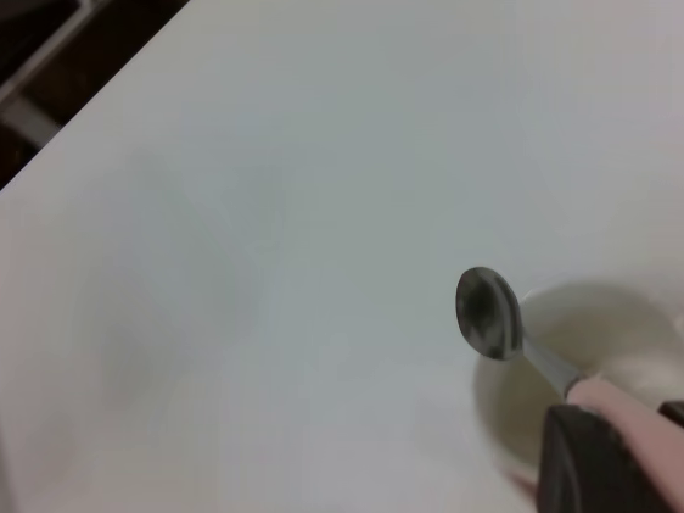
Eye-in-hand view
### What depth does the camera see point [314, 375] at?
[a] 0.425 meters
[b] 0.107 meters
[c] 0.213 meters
a

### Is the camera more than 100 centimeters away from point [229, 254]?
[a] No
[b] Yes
a

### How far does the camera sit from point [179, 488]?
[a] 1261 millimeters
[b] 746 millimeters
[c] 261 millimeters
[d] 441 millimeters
d

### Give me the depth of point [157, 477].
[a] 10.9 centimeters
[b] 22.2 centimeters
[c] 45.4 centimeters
c

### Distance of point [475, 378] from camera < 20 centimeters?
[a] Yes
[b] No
b

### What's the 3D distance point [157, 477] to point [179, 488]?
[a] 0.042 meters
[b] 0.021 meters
b

